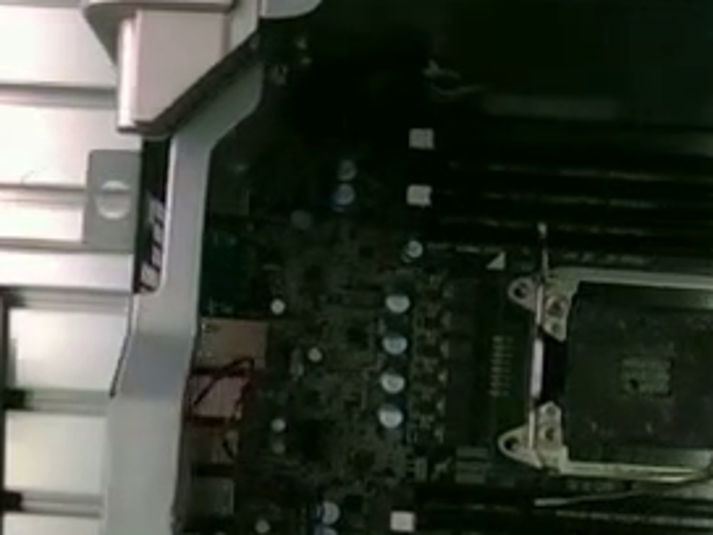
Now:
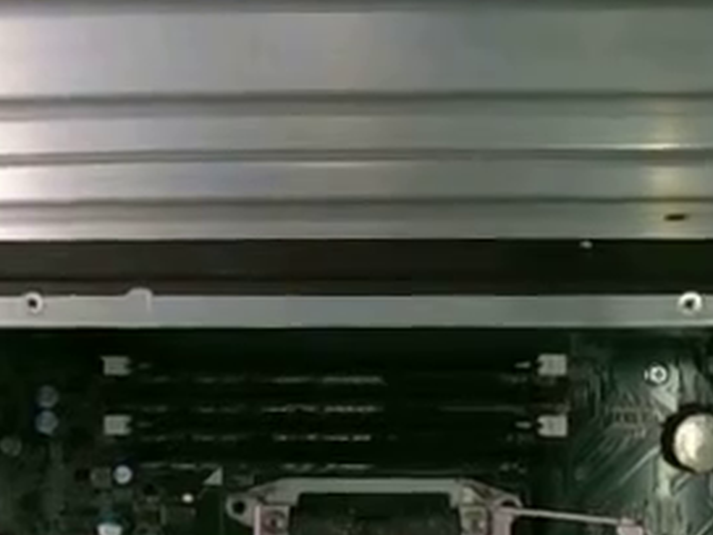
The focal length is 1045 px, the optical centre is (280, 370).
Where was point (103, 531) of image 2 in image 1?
[391, 303]
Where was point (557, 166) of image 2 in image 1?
out of view
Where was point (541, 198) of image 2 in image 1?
out of view
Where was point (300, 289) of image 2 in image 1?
out of view
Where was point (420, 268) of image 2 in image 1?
out of view
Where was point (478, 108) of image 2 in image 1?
out of view
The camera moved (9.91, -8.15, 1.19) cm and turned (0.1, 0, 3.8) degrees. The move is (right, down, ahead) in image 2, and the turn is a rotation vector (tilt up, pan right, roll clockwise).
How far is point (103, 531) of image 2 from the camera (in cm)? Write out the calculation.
Match in image 1: (391, 303)
Lens distortion: small
Without the rotation = (391, 303) rotated by (-0.1, 0, -3.8) degrees = (386, 298)
Parallax in x = 386 - 103 = 283 px
Pixels from centre = 386 - 280 = 106 px
Depth = (focal length * move right - pixels from centre * move ahead) / parallax = (1045 * 9.91 - 106 * 1.19) / 283 = (10355.95 - 126.14) / 283 = 10229.81 / 283 = 36.1 cm
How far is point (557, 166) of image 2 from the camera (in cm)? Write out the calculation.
Match in image 1: out of view, so can't triangulate
Depth by eye ≈ 39.0 cm
